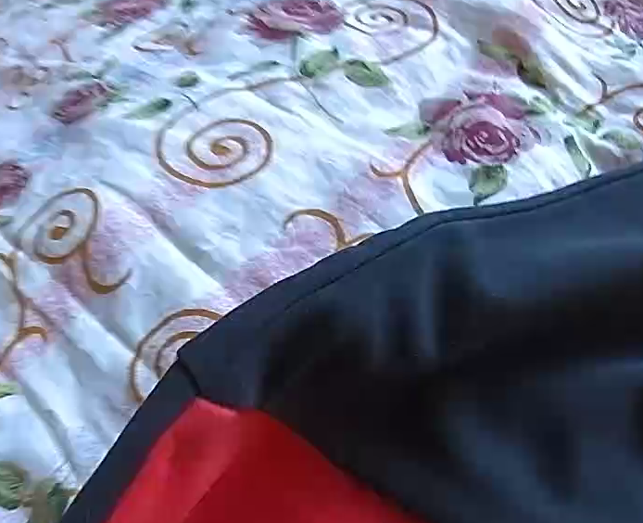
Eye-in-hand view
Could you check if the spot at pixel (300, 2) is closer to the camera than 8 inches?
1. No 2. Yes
1
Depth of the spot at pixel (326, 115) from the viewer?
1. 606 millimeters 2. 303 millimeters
2
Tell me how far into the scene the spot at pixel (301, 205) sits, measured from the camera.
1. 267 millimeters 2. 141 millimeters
1
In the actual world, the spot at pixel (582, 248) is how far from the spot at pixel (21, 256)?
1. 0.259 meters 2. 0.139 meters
1
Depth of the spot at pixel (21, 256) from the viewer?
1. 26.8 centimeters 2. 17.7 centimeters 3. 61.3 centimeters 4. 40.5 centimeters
1
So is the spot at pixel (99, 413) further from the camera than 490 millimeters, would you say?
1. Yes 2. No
2
